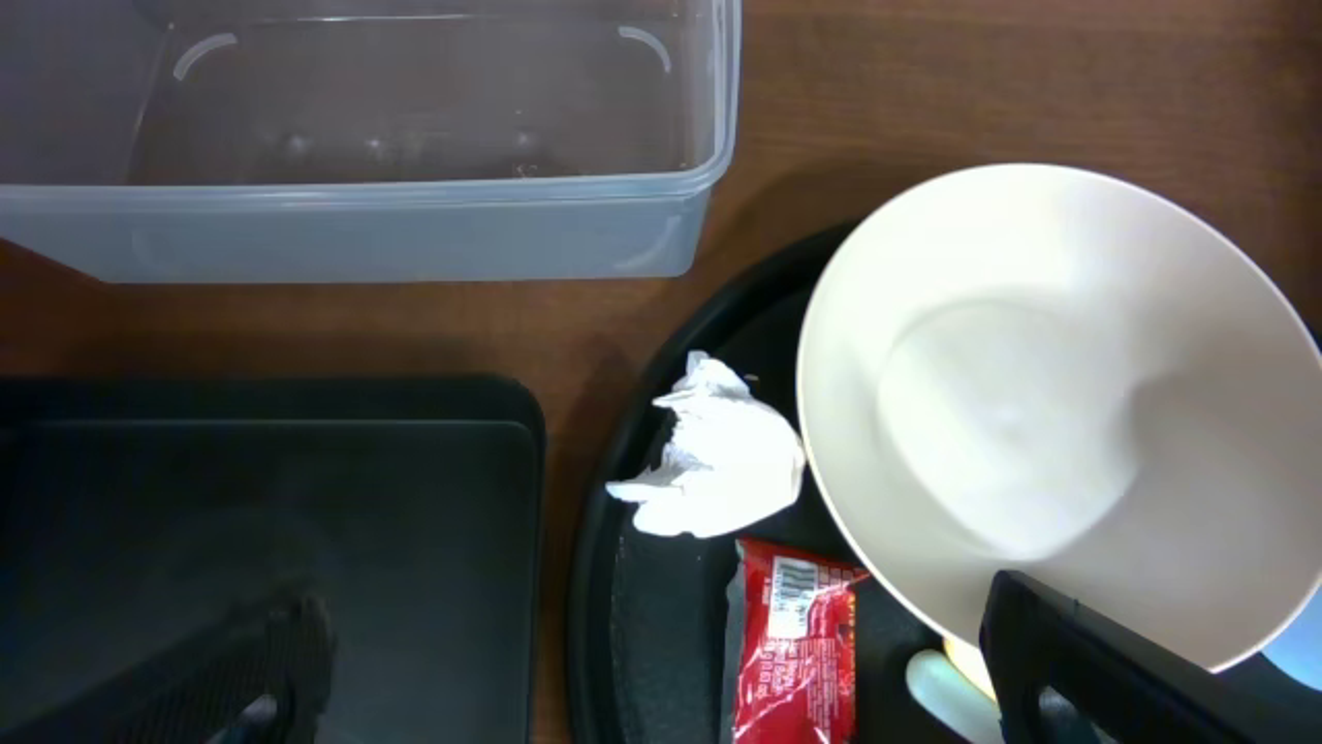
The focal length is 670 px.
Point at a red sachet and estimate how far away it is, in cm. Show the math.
Position in the image: (792, 590)
Opposite edges: (726, 640), (854, 650)
Size in pixels = √((854 - 726)² + (650 - 640)²) = 128 px
Physical size ≈ 5.0 cm
Distance = focal length × physical size / size in pixels = 670 × 5.0 / 128 = 26.2 cm
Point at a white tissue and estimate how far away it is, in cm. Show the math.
Position in the image: (728, 478)
Opposite edges: (662, 534), (760, 403)
Size in pixels = √((760 - 662)² + (534 - 403)²) = 164 px
Physical size ≈ 6.7 cm
Distance = focal length × physical size / size in pixels = 670 × 6.7 / 164 = 27.4 cm
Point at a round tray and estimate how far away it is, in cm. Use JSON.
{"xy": [649, 579], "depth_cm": 27.9}
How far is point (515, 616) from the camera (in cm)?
27.5
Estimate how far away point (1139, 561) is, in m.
0.274
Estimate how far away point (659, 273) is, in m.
0.322
